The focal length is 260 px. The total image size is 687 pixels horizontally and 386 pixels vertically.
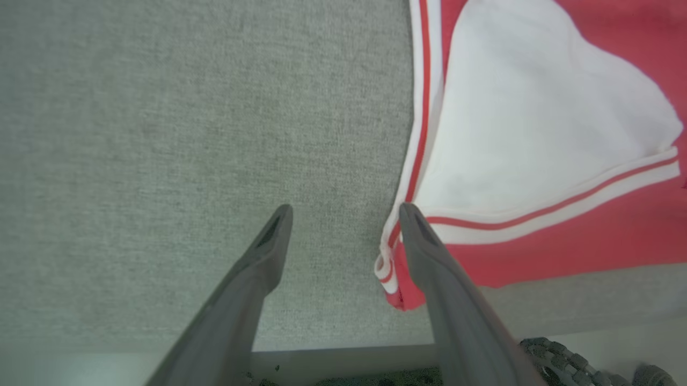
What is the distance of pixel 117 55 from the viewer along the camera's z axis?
0.325 feet

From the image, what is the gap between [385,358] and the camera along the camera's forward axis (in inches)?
5.33

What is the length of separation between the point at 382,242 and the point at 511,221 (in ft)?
0.222

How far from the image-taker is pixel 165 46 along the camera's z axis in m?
0.102

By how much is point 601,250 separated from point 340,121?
17.1 centimetres

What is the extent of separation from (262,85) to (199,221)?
64 mm

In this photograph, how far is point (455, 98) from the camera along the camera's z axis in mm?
122

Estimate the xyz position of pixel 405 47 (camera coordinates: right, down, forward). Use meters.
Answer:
(0.030, -0.074, 0.121)

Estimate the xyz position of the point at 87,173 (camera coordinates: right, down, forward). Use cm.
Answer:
(-10.3, -1.2, 10.0)

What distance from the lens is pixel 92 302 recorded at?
0.106m

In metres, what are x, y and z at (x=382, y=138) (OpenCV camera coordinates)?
(0.018, -0.031, 0.121)

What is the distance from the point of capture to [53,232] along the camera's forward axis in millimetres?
100

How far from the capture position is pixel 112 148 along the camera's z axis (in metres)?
0.101

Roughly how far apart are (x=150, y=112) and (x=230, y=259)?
0.228 ft

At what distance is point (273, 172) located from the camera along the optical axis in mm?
114

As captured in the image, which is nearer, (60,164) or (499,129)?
(60,164)

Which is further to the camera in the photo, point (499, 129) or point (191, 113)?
point (499, 129)

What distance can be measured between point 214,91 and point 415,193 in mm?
99

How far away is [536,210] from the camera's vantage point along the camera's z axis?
0.434ft

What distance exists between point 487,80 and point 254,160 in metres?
0.116
